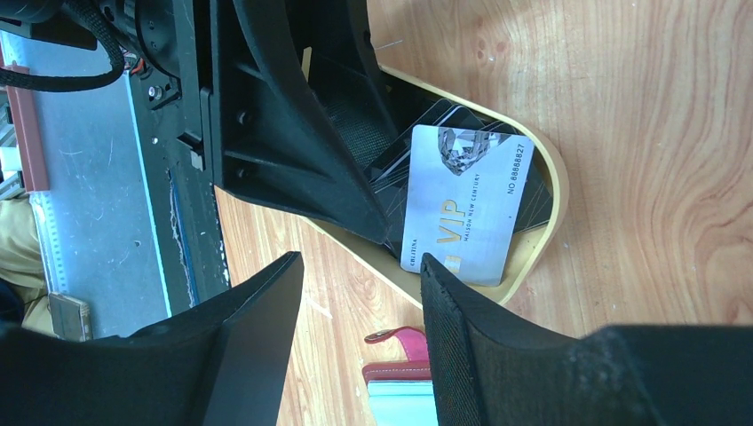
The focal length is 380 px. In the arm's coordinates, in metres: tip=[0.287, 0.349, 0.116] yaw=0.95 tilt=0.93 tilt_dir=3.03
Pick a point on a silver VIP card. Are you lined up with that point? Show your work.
Silver VIP card: at (469, 163)
Where the gripper would land, going straight down: (431, 238)
Gap right in the picture ≈ 0.024 m
Gap up in the picture ≈ 0.039 m
Picture right, in the arm's axes = (cos(yaw), sin(yaw)) = (cos(0.95), sin(0.95)) = (0.582, 0.813)
Picture up, in the arm's axes = (-sin(yaw), cos(yaw)) = (-0.813, 0.582)
Move = gap right * picture right + gap up * picture up = 0.024 * (0.582, 0.813) + 0.039 * (-0.813, 0.582) = (-0.018, 0.042) m
Goal = tip + move = (0.287, 0.349) + (-0.018, 0.042) = (0.269, 0.391) m
Distance to move = sqrt((-0.018)^2 + 0.042^2) = 0.046 m
Lined up (within 0.02 m)? 0.046 >= 0.02, so no
